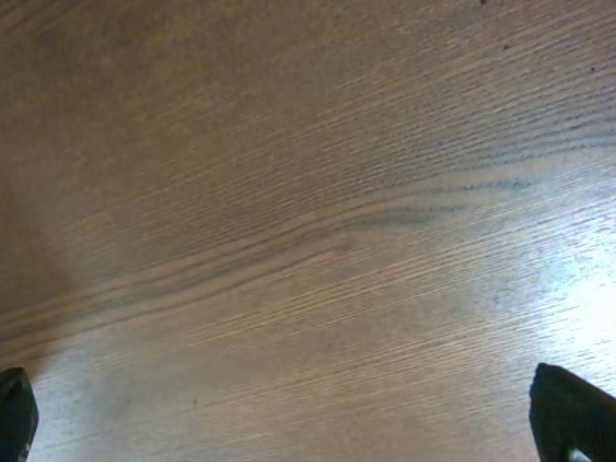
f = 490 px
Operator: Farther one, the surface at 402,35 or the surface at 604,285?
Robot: the surface at 604,285
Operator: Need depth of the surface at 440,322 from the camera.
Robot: 28.2 centimeters
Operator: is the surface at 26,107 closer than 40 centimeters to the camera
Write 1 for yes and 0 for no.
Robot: 1
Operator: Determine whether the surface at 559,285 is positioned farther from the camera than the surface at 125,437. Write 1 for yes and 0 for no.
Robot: 0
